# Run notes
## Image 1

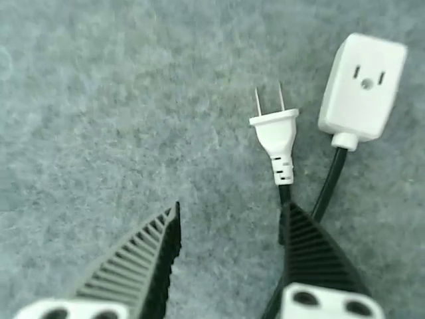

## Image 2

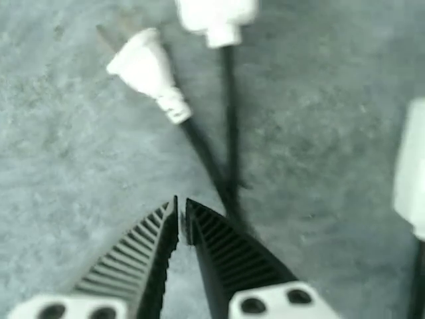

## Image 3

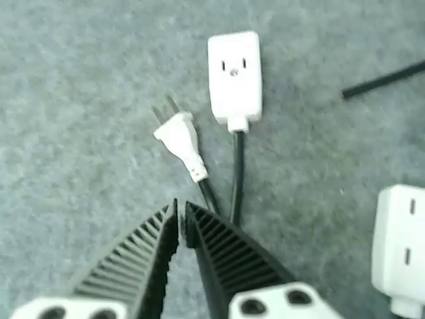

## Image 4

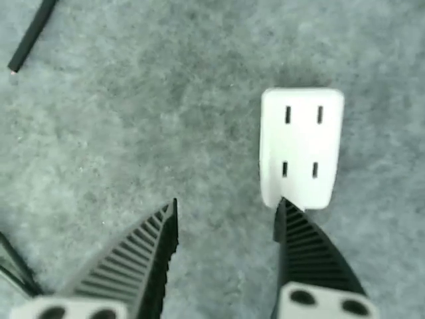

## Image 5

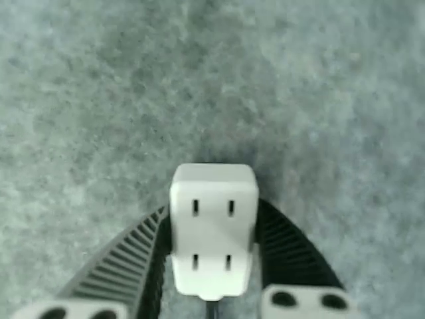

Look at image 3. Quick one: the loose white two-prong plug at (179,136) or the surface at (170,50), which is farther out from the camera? surface at (170,50)
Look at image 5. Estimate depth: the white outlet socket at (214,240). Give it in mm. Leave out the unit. 99
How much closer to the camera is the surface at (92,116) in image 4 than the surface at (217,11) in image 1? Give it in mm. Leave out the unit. 31
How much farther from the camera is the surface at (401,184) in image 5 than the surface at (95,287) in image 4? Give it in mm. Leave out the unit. 43
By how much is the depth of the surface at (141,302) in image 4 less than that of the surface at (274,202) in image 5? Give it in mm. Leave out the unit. 48
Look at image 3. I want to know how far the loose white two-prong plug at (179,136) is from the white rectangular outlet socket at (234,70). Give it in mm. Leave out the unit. 46
